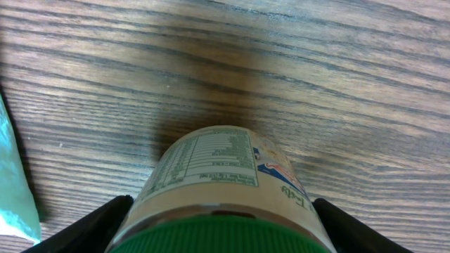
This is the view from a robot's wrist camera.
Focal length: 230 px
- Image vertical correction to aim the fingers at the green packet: Down
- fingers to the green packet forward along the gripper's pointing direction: 7 millimetres
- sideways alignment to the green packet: 96 millimetres to the left
